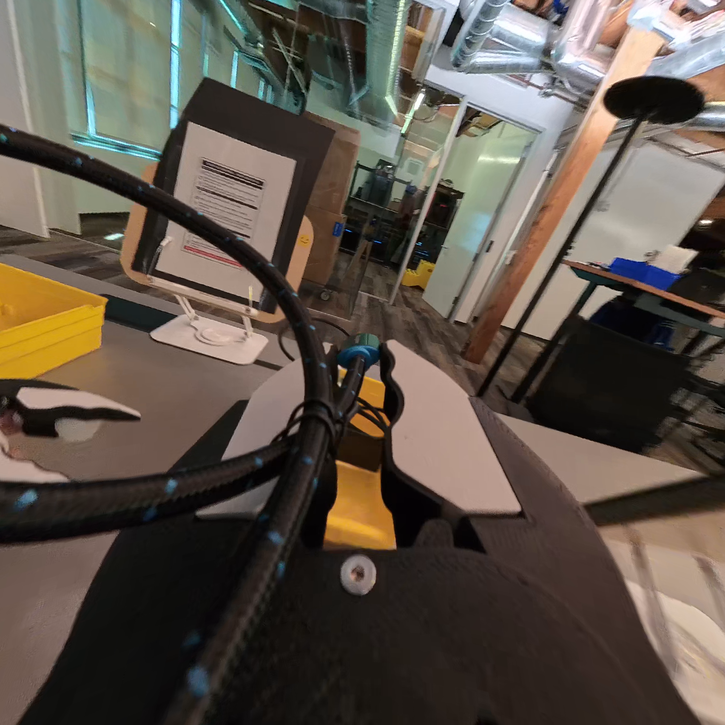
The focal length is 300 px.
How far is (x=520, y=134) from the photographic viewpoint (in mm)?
3740

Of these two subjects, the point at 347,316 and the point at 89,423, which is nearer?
the point at 89,423

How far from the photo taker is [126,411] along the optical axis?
0.31 m

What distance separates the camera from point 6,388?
0.27 metres

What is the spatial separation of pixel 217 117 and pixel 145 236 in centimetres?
27.7

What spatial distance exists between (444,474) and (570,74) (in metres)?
3.68

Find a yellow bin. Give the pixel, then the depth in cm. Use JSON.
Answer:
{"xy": [361, 502], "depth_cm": 47.2}

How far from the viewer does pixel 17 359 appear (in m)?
0.44

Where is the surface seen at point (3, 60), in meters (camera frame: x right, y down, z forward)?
(-2.537, -2.136, 2.152)

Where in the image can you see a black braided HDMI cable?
(235,243)

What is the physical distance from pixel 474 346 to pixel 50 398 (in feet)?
10.69

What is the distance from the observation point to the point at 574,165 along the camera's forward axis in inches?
96.38

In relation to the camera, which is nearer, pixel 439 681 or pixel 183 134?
pixel 439 681

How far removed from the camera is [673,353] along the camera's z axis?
1161mm

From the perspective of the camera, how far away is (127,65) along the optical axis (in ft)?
11.60

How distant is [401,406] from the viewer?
9.3cm

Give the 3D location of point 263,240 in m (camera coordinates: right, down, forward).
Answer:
(-0.200, -0.245, 0.610)

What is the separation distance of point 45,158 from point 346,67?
6.65m

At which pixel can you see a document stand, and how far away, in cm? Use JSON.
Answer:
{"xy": [231, 212], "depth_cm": 59.6}
